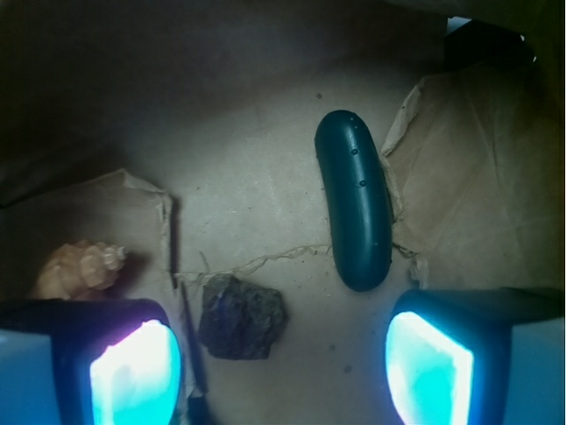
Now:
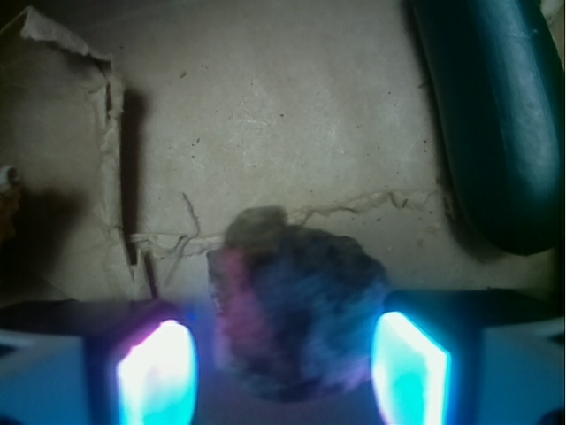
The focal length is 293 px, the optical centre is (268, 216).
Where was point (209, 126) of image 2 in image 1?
[212, 215]
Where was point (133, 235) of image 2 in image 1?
[175, 274]
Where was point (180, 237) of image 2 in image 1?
[199, 274]
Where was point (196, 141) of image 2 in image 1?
[206, 223]
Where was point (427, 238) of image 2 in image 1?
[330, 271]
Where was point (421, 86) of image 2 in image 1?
[322, 189]
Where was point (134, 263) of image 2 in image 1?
[176, 288]
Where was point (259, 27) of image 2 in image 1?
[236, 162]
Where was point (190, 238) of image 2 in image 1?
[204, 274]
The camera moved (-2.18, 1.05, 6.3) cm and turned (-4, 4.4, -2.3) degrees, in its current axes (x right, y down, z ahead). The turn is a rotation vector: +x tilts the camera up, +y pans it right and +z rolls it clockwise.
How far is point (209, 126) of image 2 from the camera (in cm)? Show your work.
Match in image 1: (212, 215)
Lens distortion: small
Without the rotation = (212, 215) rotated by (4, -4.4, 2.3) degrees = (189, 192)
Parallax in y = 192 - 126 = 66 px
Pixels from centre = 192 - 216 = -24 px
Depth = (focal length × move down - pixels from centre × move ahead) / parallax = (293 × 1.05 - (-24) × 6.3) / 66 = (307.65 - (-151.2)) / 66 = 458.85 / 66 = 7.0 cm
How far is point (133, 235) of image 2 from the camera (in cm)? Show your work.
Match in image 1: (175, 274)
Lens distortion: small
Without the rotation = (175, 274) rotated by (4, -4.4, 2.3) degrees = (149, 250)
Parallax in x = 149 - 133 = 16 px
Pixels from centre = 149 - 268 = -119 px
Depth = (focal length × move right - pixels from centre × move ahead) / parallax = (293 × (-2.18) - (-119) × 6.3) / 16 = (-638.74 - (-749.7)) / 16 = 110.96 / 16 = 6.9 cm
